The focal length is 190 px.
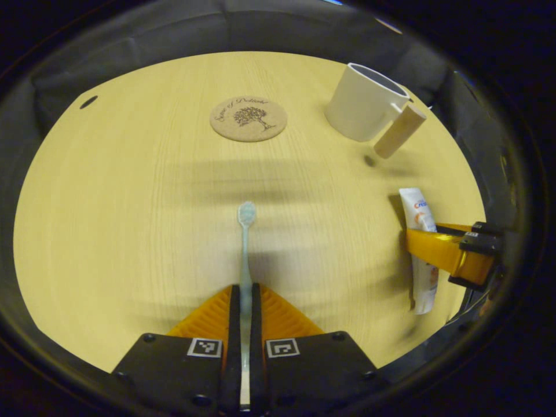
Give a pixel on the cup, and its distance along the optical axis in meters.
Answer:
(364, 101), 0.159 meters

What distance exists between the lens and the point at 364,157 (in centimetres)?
21.2

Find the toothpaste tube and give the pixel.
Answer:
(419, 208)

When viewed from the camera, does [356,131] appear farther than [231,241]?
Yes

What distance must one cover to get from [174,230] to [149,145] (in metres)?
0.13

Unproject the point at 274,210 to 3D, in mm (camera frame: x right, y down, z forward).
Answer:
(-3, 2, 169)

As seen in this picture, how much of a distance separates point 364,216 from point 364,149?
106 mm

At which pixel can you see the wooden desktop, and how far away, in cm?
(118, 202), 14.2 cm

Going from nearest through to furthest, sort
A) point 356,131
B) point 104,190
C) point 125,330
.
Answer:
point 125,330, point 104,190, point 356,131

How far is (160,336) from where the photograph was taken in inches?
2.16

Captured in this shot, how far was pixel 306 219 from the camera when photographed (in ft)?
0.56

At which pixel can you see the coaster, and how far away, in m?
(248, 119), 0.198 m

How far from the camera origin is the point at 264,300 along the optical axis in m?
0.12

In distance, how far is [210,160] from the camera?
0.17 m

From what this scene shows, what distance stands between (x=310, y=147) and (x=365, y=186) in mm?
80

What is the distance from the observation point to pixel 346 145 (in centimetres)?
21.3

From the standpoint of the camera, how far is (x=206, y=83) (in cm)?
22.1

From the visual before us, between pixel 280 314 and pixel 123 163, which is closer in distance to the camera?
pixel 280 314

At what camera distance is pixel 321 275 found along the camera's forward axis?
156 millimetres

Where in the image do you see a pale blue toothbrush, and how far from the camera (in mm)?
[246,231], 156 mm

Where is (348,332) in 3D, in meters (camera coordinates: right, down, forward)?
(0.081, 0.142, 0.142)

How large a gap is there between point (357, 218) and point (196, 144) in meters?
0.19
